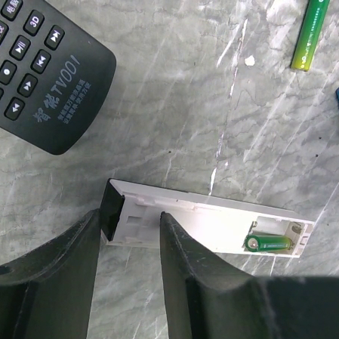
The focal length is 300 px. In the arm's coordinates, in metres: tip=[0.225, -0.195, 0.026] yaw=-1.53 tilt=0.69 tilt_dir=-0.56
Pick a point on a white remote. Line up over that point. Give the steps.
White remote: pixel (203, 223)
Where the gripper would land: (129, 218)
Offset right in the image: about 0.042 m
Offset up in the image: about -0.009 m
Image right, in the arm's axes = (cos(yaw), sin(yaw)) = (cos(-1.53), sin(-1.53)) = (0.041, -0.999)
Image up, in the arm's axes = (-sin(yaw), cos(yaw)) = (0.999, 0.041)
Move = offset right * image right + offset up * image up = 0.042 * (0.041, -0.999) + (-0.009) * (0.999, 0.041) = (-0.007, -0.042) m
New position = tip + move = (0.225, -0.195) + (-0.007, -0.042) = (0.218, -0.237) m
Distance to move = sqrt((-0.007)^2 + (-0.042)^2) = 0.043 m
Lined up to begin with (within 0.02 m)? 0.043 >= 0.02, so no
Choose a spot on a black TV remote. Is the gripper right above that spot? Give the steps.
Black TV remote: pixel (6, 60)
Where the gripper would land: (129, 218)
Offset right in the image: about -0.049 m
Offset up in the image: about 0.072 m
Image right, in the arm's axes = (cos(yaw), sin(yaw)) = (cos(-1.53), sin(-1.53)) = (0.041, -0.999)
Image up, in the arm's axes = (-sin(yaw), cos(yaw)) = (0.999, 0.041)
Move = offset right * image right + offset up * image up = -0.049 * (0.041, -0.999) + 0.072 * (0.999, 0.041) = (0.070, 0.052) m
New position = tip + move = (0.225, -0.195) + (0.070, 0.052) = (0.295, -0.143) m
Distance to move = sqrt(0.070^2 + 0.052^2) = 0.087 m
Lined up (within 0.02 m)? 0.087 >= 0.02, so no
